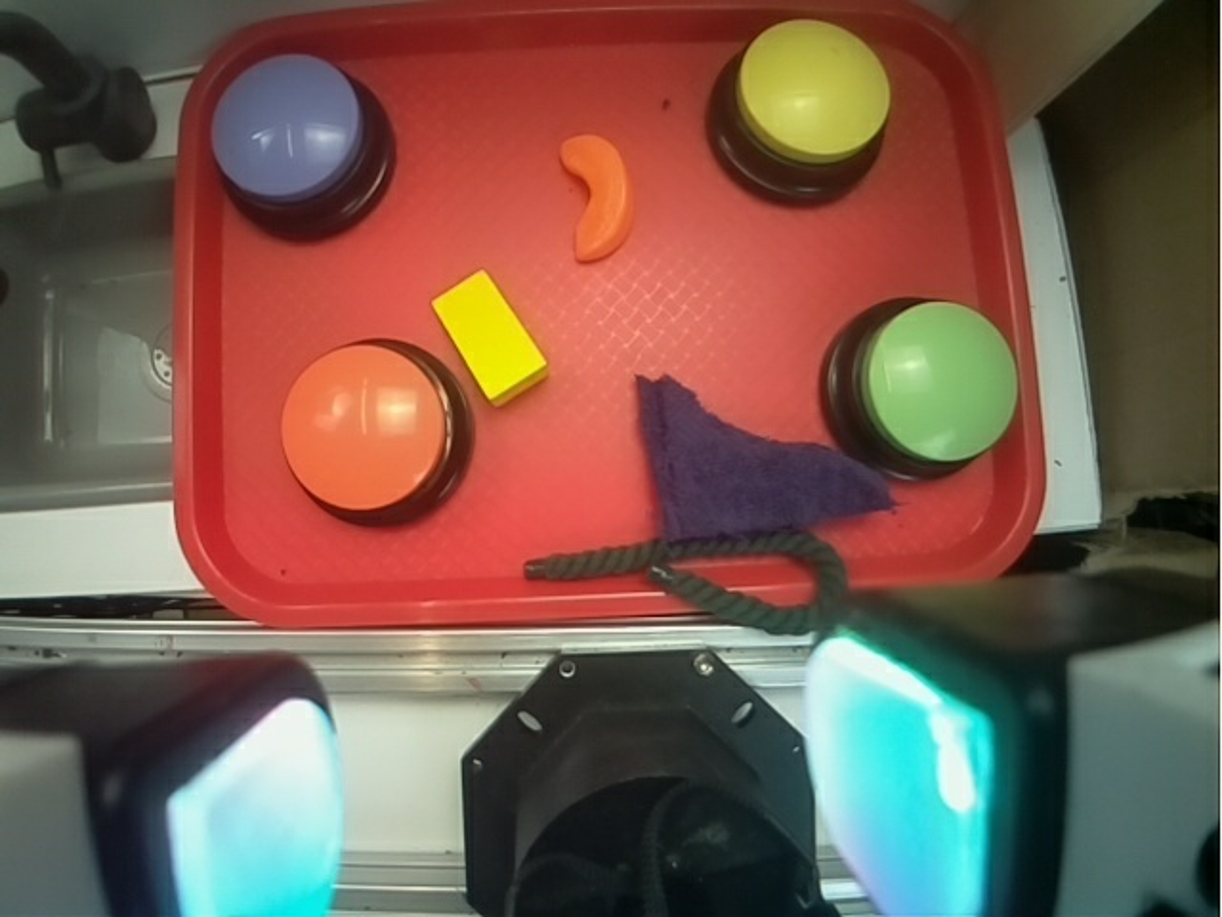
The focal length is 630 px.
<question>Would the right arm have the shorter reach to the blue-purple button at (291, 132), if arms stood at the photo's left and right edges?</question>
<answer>no</answer>
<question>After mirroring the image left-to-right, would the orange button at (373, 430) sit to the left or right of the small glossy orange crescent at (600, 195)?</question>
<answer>right</answer>
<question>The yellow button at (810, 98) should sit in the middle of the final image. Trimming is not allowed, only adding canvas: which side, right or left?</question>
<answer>right</answer>
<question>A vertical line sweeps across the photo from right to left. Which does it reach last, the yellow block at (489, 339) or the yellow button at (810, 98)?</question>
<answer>the yellow block</answer>
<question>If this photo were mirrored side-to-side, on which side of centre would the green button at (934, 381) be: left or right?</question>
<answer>left</answer>
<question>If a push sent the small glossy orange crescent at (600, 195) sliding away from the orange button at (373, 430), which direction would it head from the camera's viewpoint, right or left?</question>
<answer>right</answer>
